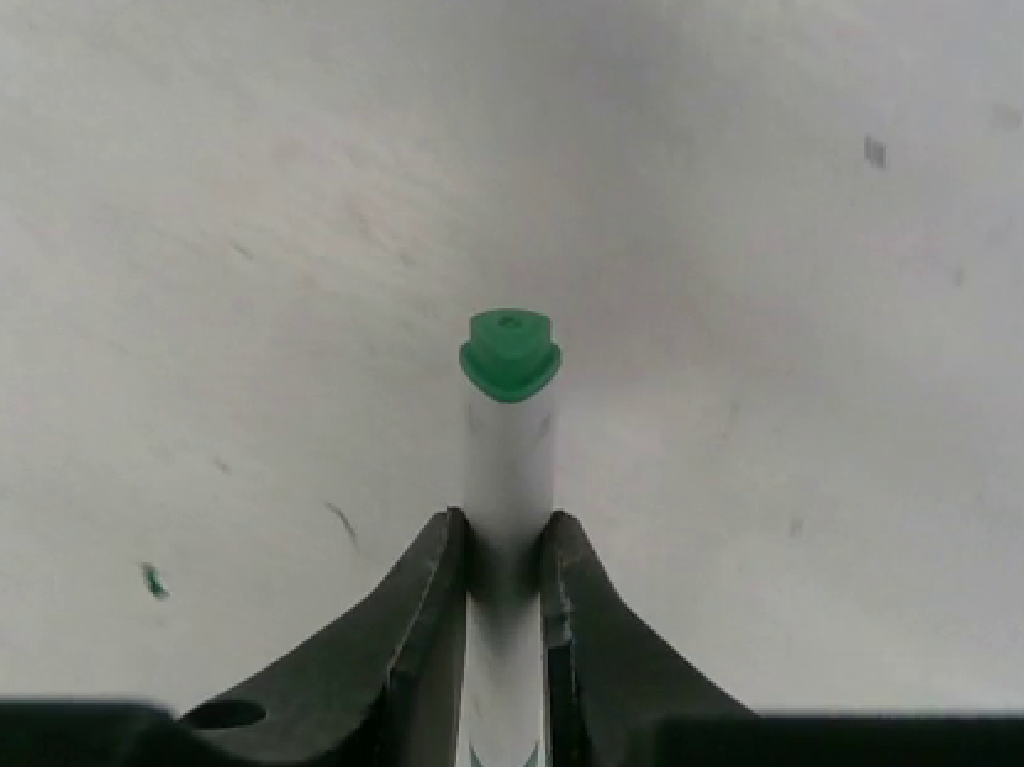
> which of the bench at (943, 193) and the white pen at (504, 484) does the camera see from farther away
The bench
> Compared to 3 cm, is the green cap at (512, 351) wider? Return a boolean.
False
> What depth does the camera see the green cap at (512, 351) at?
122 mm
